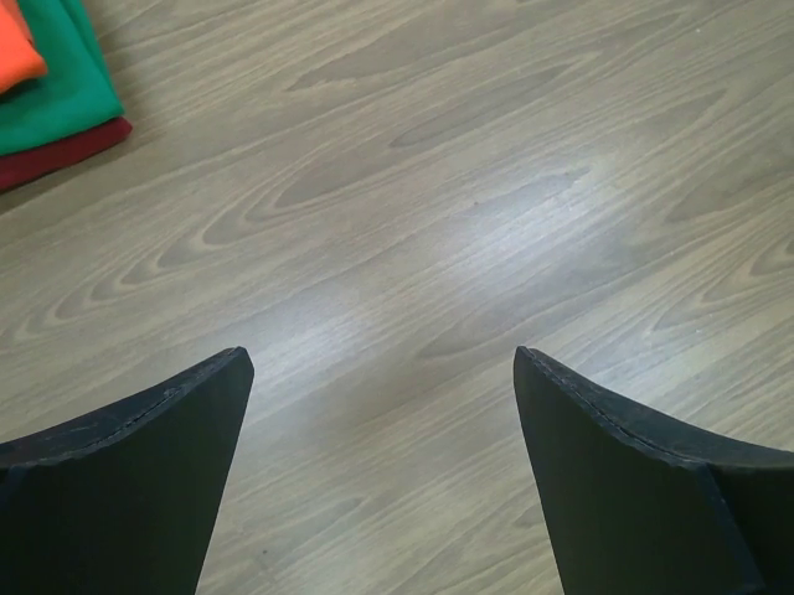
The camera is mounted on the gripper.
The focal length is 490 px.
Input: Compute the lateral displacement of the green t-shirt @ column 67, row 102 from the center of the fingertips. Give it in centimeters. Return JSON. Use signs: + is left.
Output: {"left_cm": 19.5}
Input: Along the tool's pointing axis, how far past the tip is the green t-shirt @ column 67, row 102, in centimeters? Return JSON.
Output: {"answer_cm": 19.7}
